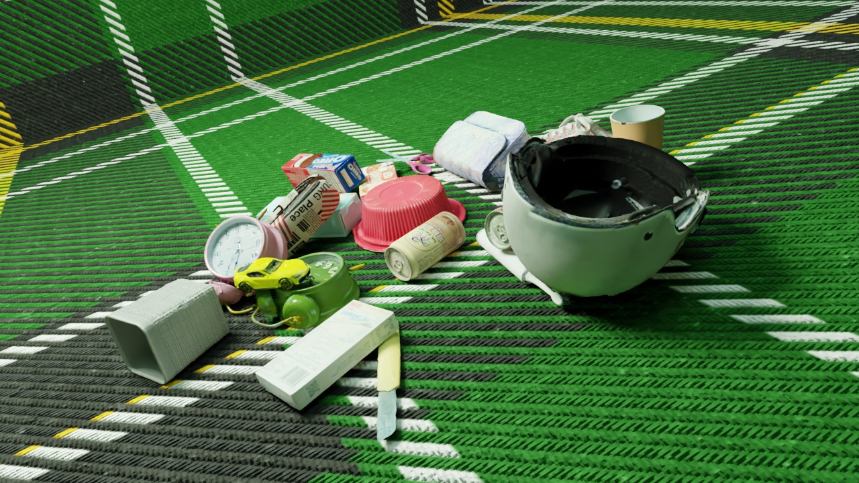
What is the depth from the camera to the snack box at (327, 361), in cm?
72.7
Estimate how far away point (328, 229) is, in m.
1.057
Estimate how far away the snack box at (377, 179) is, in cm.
119.4
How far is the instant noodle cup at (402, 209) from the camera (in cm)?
101.5
